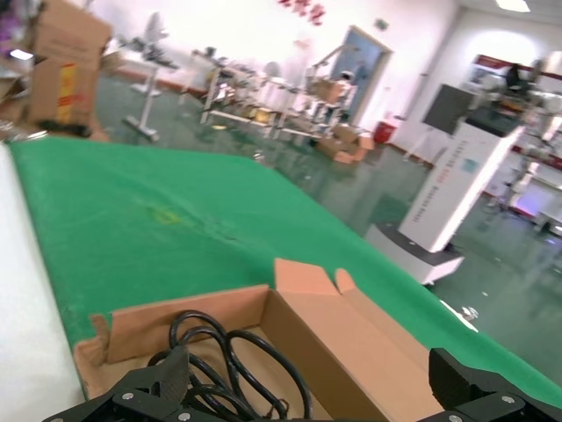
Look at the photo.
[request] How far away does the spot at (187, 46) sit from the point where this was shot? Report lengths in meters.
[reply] Approx. 4.263 m
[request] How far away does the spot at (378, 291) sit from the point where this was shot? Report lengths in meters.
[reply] Approx. 0.590 m
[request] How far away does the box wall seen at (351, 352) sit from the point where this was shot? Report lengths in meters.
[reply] Approx. 0.372 m
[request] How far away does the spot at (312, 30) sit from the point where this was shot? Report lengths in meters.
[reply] Approx. 4.928 m
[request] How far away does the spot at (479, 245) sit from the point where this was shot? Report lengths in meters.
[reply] Approx. 3.637 m
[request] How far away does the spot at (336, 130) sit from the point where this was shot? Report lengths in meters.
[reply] Approx. 5.145 m
